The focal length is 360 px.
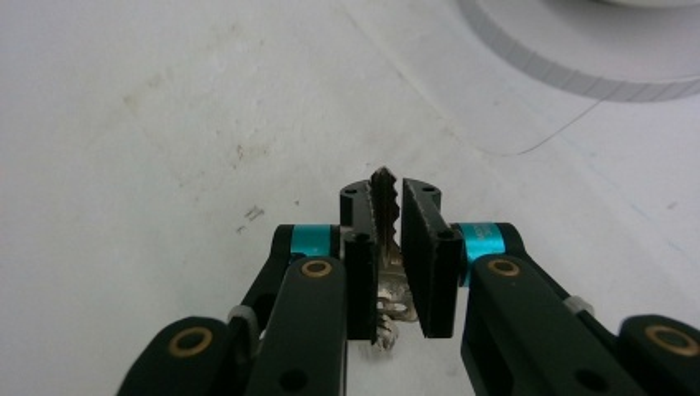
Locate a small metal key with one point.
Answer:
(383, 202)

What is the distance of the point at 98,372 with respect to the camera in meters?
0.16

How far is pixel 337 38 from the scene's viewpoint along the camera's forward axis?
7.59 inches

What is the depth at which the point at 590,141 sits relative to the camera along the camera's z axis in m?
0.17

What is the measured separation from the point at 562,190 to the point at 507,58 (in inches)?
2.78

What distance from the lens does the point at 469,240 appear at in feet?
0.27

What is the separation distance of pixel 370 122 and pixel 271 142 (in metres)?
0.05

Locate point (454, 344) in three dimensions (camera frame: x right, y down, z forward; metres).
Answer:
(0.044, 0.061, 0.149)

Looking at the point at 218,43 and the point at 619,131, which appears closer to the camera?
the point at 619,131

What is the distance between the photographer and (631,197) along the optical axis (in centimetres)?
15.9

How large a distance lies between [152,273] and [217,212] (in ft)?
0.13

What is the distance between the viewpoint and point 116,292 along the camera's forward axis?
0.546ft

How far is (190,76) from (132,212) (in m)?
0.08

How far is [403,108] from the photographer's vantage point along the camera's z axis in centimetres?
17.9

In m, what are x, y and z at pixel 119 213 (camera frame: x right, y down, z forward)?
(-0.114, 0.008, 0.177)

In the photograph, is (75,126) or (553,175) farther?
(75,126)

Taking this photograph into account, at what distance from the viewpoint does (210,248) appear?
168 mm

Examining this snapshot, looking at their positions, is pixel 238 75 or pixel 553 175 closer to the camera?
pixel 553 175
